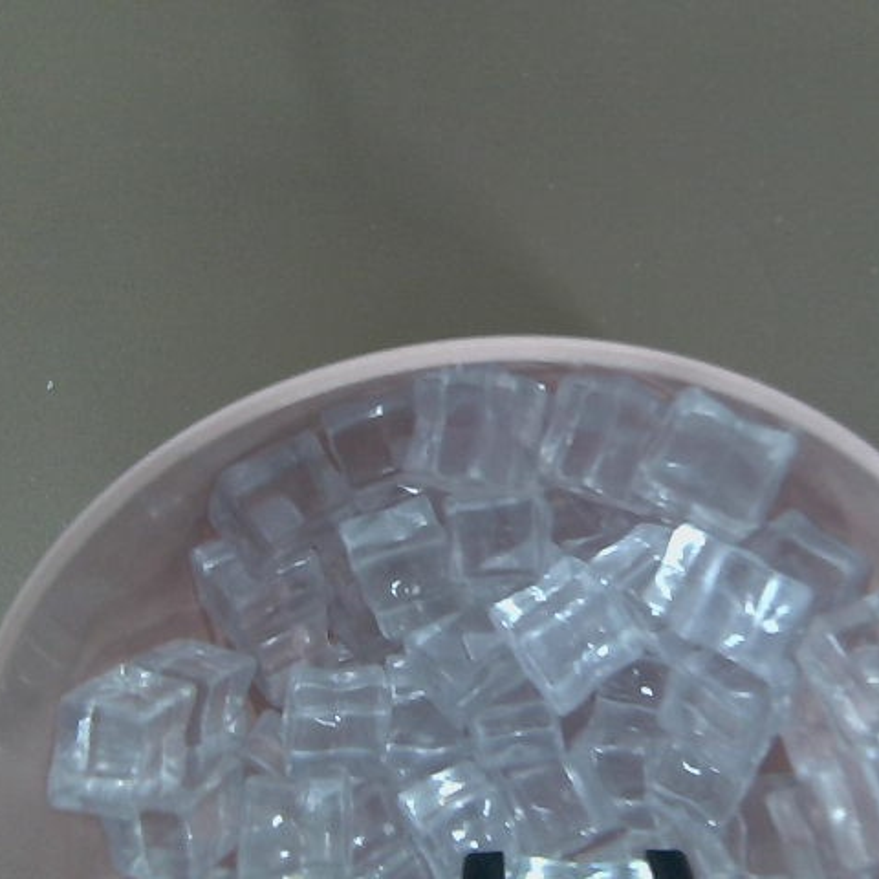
- Camera distance of the ice at [727, 449]?
1: 18.8 cm
2: 36.8 cm
- 1
- How wide should I open the fingers to get around the ice at [727, 449]?
1: 3.0 cm
2: 0.3 cm
3: 0.6 cm
4: 1.4 cm
- 1
